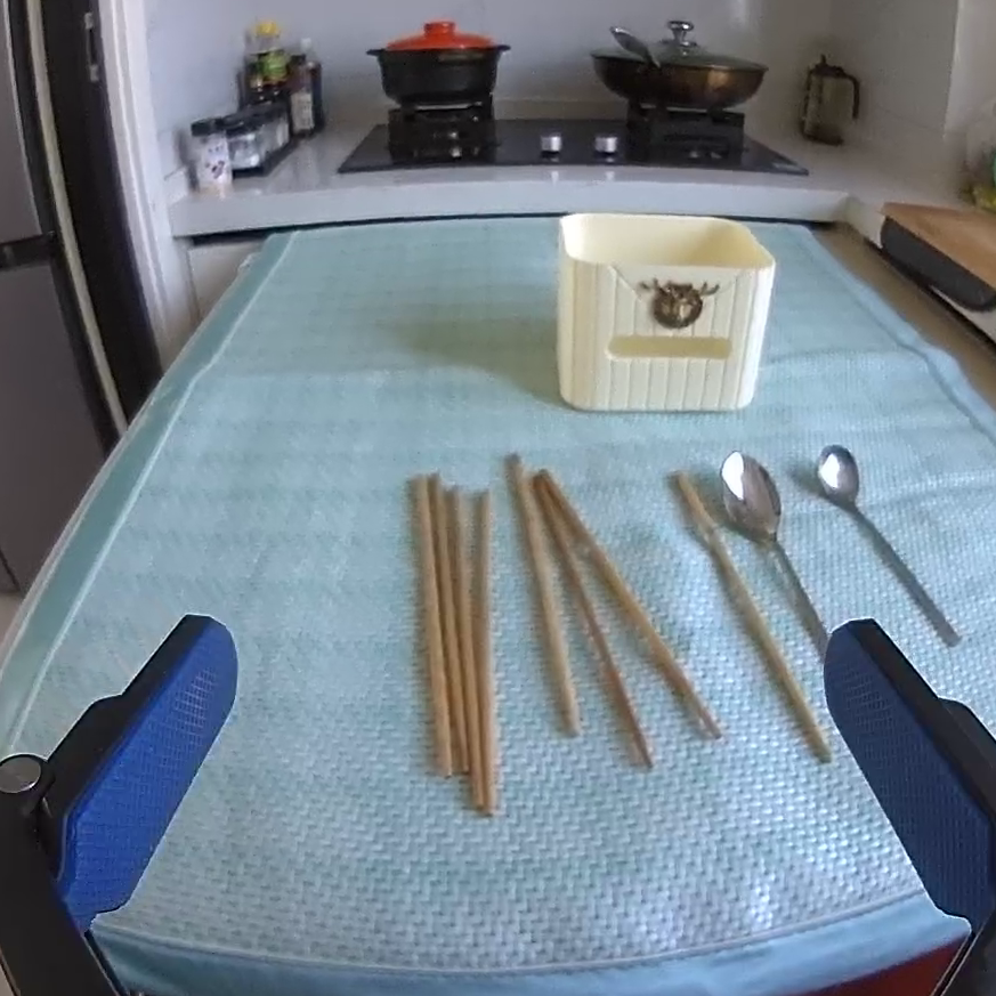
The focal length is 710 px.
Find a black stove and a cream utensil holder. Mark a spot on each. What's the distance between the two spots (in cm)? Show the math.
Black stove: at (420, 134), depth ~ 111.1 cm
Cream utensil holder: at (661, 298), depth ~ 50.0 cm
Offset across the image ~ 48.4 cm
Depth offset = 111.1 - 50.0 = 61.1 cm
Distance = sqrt(offset across the image**2 + depth offset**2) = sqrt(48.4**2 + 61.1**2) = 77.9 cm
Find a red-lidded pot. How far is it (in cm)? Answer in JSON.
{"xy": [439, 66], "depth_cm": 104.8}
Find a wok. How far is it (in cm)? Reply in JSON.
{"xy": [680, 72], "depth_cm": 101.5}
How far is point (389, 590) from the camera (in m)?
0.399
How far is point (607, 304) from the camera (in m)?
0.506
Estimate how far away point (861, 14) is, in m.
1.162
